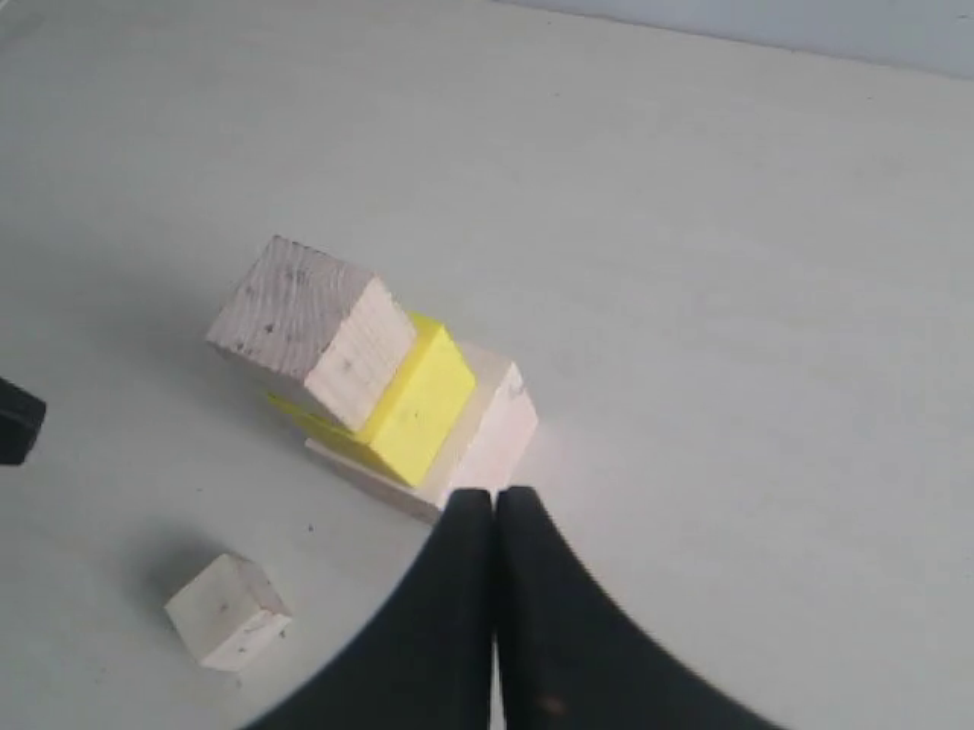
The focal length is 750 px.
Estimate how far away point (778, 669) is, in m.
0.353
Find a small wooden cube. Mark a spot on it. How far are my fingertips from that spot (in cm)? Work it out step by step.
Where the fingertips would meet: at (494, 544), depth ~ 12.0 cm
Small wooden cube: at (229, 615), depth ~ 38.2 cm
Ahead = object depth - fingertip depth = 38.2 - 12.0 = 26.2 cm
Right of the fingertips ~ -13.1 cm
Down from the fingertips ~ 10.9 cm
Straight-line distance = sqrt(ahead**2 + right**2 + down**2) = sqrt(26.2**2 + (-13.1)**2 + 10.9**2) = 31.3 cm
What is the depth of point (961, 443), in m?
0.383
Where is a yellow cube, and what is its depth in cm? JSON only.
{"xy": [411, 422], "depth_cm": 32.0}
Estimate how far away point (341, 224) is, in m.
0.544
